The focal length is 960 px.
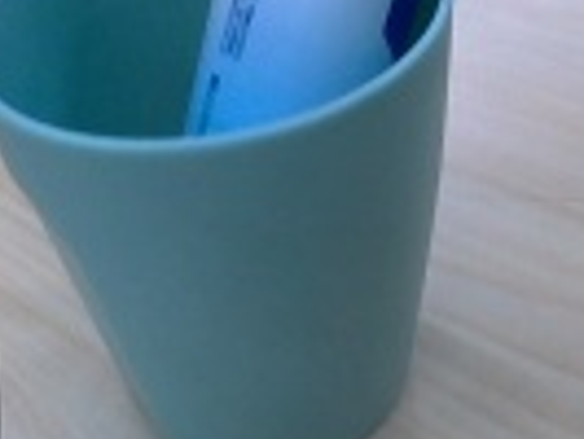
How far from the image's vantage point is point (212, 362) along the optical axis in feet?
0.596

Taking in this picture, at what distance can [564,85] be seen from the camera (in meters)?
0.314

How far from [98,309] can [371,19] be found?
0.074 metres

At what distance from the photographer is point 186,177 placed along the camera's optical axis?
145mm

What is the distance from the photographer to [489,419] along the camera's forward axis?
22.2 centimetres

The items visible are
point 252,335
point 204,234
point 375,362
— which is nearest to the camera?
point 204,234

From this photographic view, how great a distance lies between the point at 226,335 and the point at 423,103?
54 mm

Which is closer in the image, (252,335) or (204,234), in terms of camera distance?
(204,234)

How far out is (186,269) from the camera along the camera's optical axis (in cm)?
16.2

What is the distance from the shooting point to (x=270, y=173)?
14.7 cm

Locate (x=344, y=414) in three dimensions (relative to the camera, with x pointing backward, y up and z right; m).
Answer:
(-0.206, -0.043, 0.011)

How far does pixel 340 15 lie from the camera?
166 mm

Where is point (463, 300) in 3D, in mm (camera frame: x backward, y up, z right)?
(-250, -21, 44)

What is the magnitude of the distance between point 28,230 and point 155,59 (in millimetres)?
93

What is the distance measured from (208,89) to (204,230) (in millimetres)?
41

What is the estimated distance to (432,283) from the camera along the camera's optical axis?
0.840 feet

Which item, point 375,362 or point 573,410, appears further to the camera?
point 573,410

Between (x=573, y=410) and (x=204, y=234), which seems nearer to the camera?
(x=204, y=234)

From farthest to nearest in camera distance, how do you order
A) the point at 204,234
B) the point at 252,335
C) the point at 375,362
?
the point at 375,362 > the point at 252,335 > the point at 204,234

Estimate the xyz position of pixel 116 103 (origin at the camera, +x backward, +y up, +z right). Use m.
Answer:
(-0.217, 0.026, -0.040)

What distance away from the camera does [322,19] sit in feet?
0.549
